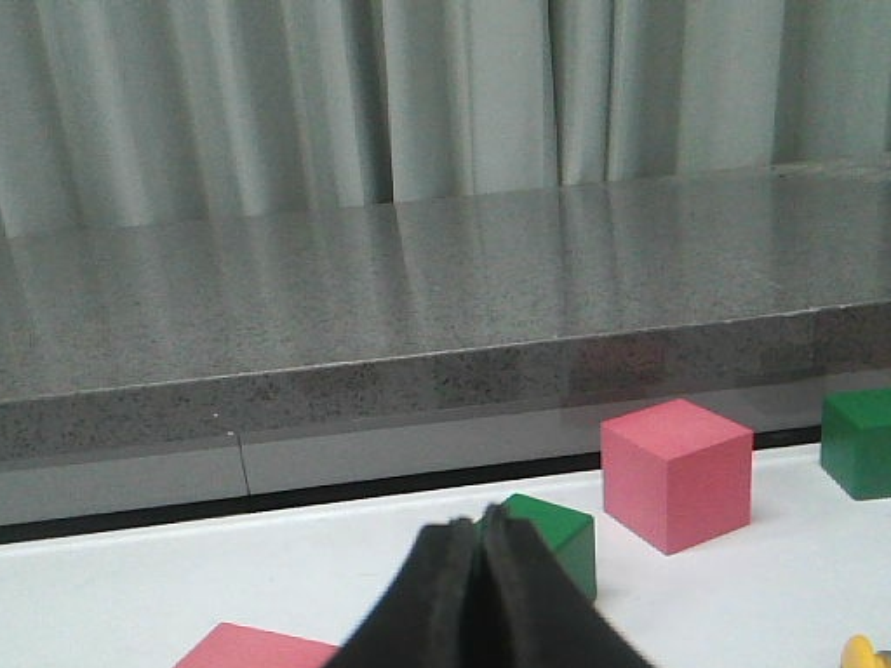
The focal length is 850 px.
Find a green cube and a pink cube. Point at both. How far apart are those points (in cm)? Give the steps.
Green cube: pixel (881, 435), depth ≈ 49.0 cm
Pink cube: pixel (676, 460), depth ≈ 45.3 cm
Difference in the image plane ≈ 12.6 cm
Depth difference = 49.0 − 45.3 = 3.7 cm
Straight-line distance = √(difference in the image plane² + depth difference²) = √(12.6² + 3.7²) = 13.1 cm
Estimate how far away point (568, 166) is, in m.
1.150
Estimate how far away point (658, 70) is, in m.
1.138
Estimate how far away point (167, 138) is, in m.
1.101
